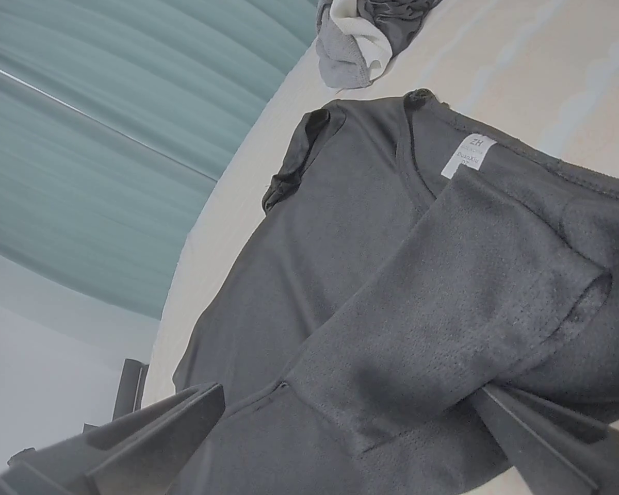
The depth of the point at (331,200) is 24.0 centimeters.
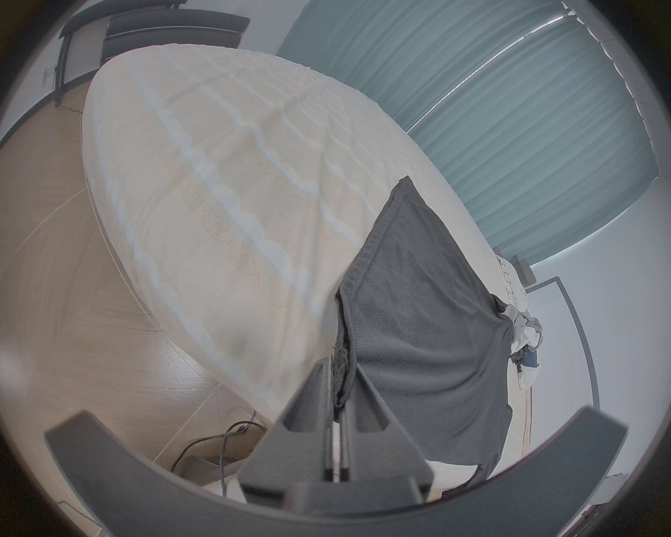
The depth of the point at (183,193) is 9.9 centimeters.
